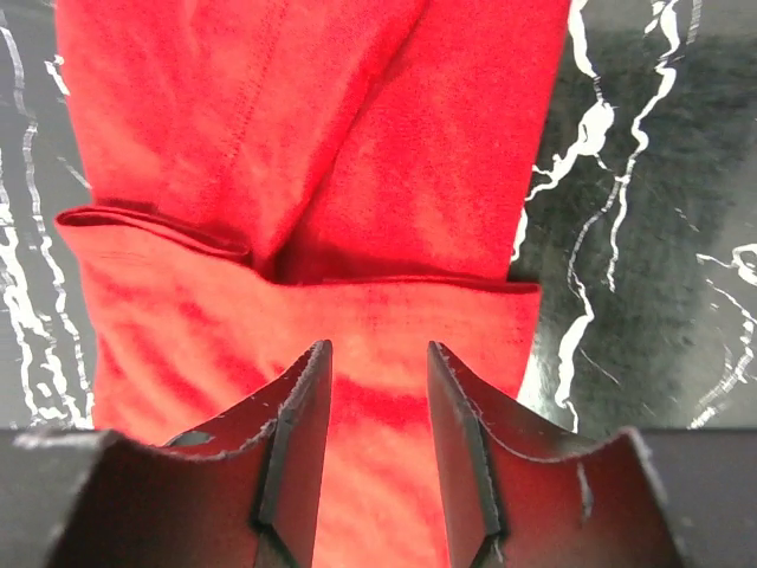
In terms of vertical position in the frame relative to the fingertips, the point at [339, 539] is further down.
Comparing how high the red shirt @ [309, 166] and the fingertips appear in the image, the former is higher.
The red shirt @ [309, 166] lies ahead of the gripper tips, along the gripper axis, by 3.7in.
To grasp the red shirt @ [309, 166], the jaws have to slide left.
